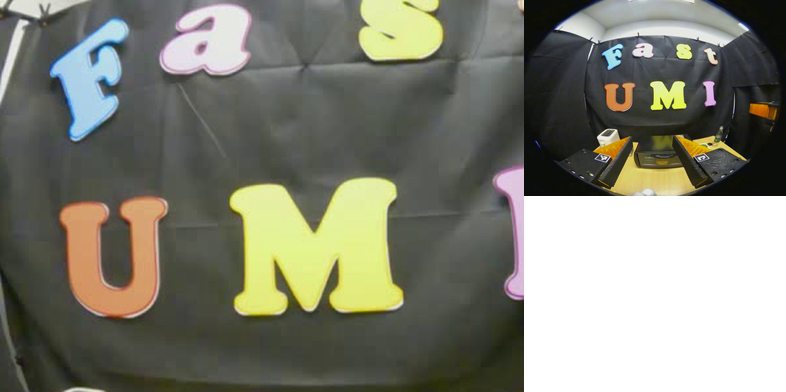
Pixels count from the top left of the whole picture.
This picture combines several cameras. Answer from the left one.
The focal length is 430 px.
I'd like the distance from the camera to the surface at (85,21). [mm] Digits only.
1068
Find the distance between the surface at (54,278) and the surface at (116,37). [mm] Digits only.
705
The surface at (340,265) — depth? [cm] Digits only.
81.1
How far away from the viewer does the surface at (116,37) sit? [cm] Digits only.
101.5
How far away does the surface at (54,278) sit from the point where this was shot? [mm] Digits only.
935
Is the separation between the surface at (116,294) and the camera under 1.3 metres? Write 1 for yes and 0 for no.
1
